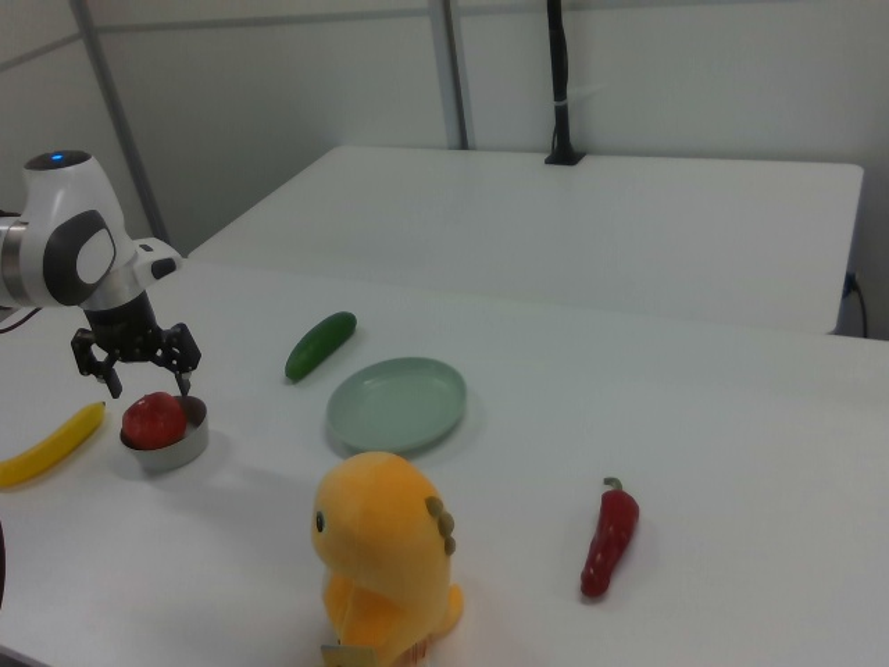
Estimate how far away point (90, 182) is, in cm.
91.4
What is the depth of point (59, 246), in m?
0.855
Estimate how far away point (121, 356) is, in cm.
108.0
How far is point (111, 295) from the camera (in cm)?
98.5
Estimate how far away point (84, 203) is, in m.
0.905
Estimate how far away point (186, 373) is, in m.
1.114
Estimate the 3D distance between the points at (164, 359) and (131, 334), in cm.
6.4
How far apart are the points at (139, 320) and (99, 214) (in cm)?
15.7
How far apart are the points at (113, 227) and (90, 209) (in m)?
0.042
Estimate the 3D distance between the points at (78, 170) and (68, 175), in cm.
1.3
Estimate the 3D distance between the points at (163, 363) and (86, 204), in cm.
24.6
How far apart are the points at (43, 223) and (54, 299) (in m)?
0.079
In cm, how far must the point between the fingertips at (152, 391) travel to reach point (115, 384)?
4.7
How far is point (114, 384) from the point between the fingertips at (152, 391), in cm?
4.8
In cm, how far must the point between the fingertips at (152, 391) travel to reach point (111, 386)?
5.1
